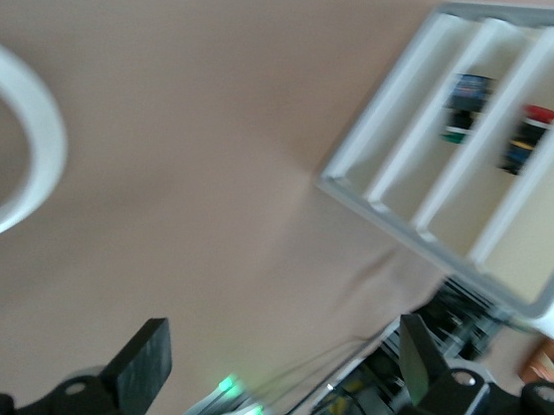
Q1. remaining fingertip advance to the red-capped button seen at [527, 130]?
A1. 27.7 cm from the fingertips.

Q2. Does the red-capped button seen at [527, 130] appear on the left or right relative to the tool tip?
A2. The red-capped button seen at [527, 130]? right.

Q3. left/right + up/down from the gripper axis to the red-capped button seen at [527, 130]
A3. It's 25.0 cm right and 9.2 cm up in the gripper's frame.

